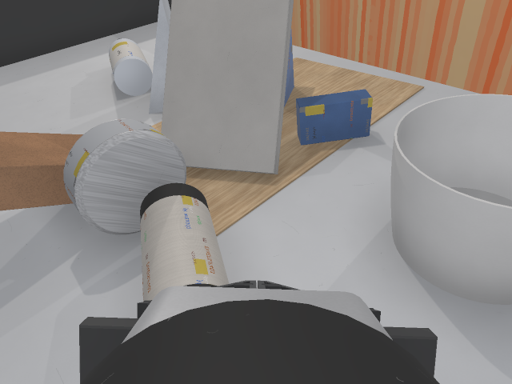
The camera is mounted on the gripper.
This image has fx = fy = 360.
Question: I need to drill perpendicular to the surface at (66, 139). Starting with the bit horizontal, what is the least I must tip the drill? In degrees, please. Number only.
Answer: 61

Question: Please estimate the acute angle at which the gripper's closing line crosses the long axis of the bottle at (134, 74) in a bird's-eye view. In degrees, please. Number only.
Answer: 67

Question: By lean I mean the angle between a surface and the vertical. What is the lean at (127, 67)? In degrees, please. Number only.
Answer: 0

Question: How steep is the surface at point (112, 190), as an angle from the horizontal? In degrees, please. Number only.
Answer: 90

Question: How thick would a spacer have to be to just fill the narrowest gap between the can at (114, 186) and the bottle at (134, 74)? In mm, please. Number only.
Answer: 248

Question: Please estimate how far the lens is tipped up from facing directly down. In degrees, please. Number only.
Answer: 51

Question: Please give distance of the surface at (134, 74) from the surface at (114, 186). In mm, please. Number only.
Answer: 301

